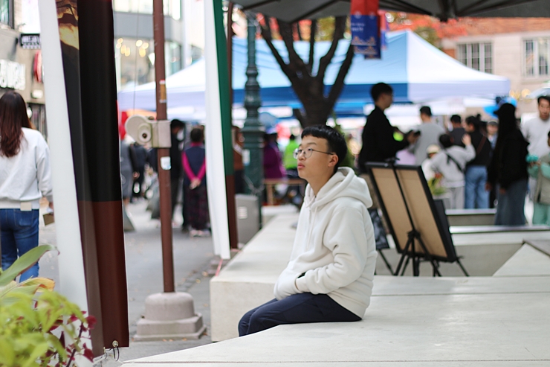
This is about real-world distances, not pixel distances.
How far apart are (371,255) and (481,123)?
10678mm

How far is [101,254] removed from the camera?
3.17m

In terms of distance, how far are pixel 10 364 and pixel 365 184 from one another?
2.72 metres

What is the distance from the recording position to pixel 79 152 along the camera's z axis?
9.88 feet

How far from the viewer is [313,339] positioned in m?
3.97

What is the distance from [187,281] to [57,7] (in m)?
6.60

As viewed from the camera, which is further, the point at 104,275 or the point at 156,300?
the point at 156,300

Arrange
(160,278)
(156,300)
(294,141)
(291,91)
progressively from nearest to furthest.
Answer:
(156,300) < (160,278) < (291,91) < (294,141)

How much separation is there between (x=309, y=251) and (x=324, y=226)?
0.61 ft

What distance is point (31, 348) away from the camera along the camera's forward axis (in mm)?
2135

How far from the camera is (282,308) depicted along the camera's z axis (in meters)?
4.31

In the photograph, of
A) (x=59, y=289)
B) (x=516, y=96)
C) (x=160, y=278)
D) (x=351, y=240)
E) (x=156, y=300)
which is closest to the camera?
(x=59, y=289)

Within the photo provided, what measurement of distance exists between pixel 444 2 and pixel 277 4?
6.85ft

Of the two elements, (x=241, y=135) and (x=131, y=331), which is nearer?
(x=131, y=331)

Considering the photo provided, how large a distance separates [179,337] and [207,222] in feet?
26.6

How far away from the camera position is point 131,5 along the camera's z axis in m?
30.6

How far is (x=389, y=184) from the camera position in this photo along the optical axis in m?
6.70

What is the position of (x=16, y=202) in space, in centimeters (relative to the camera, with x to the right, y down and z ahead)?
(-210, 15, 590)

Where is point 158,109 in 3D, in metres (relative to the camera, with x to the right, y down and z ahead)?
(-1.04, -0.66, 6.46)

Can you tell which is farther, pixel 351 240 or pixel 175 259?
pixel 175 259

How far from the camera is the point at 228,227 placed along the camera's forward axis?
7070 millimetres

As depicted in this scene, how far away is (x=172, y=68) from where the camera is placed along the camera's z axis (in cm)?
3750

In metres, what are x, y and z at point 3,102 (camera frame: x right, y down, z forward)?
(-1.78, -0.53, 4.74)
